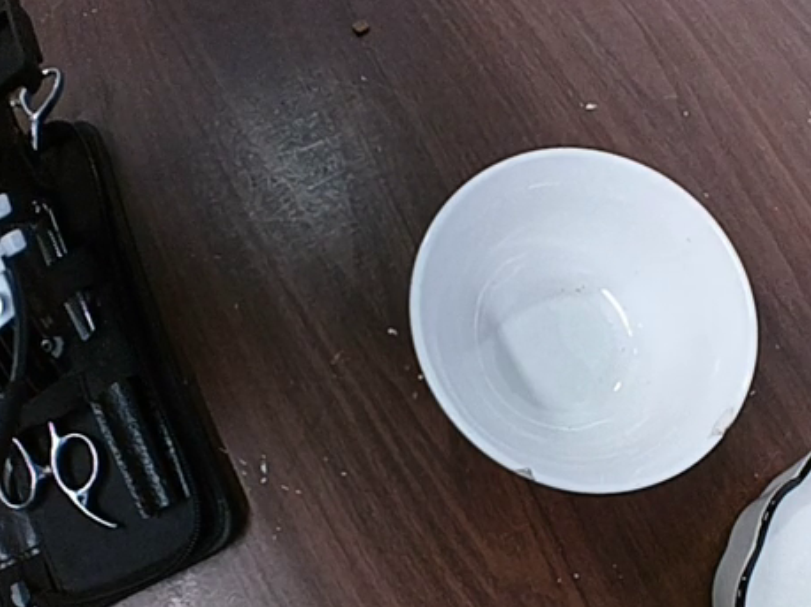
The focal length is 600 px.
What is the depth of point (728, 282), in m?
0.197
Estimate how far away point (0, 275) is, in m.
0.128
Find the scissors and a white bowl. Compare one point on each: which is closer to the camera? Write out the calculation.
Scissors: at (59, 441), depth ≈ 20.2 cm
White bowl: at (587, 326), depth ≈ 24.1 cm
Compare the depths: 20.2 < 24.1
Closer: scissors
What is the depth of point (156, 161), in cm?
24.7
